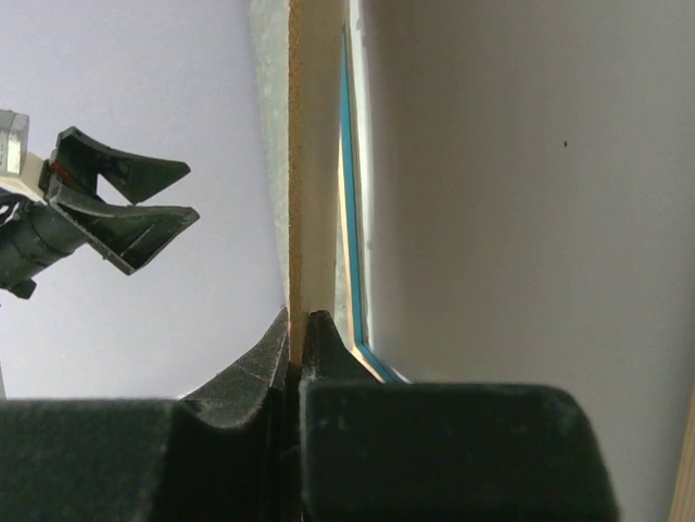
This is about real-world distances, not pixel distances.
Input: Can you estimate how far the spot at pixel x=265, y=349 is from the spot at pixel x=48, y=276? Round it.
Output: about 0.85 m
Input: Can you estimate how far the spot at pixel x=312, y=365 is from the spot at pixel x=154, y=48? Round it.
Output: about 0.87 m
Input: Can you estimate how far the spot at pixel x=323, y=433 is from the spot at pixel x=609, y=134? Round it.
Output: about 0.19 m
